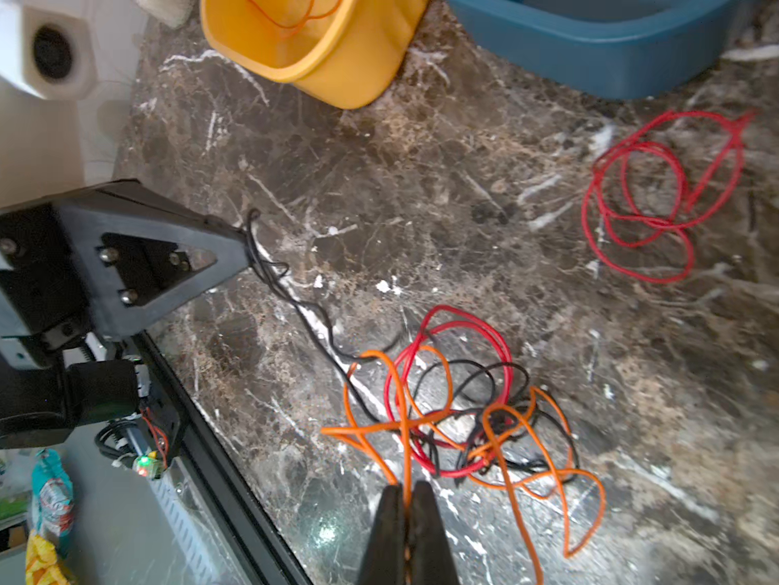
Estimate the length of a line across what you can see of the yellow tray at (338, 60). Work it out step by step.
Actual span ≈ 12.1 cm
Opposite edges: (223, 54), (404, 54)
Span in the image = 404 - 223 = 181 px
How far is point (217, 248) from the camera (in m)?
0.171
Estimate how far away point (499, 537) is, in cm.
19.4
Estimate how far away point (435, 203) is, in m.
0.220
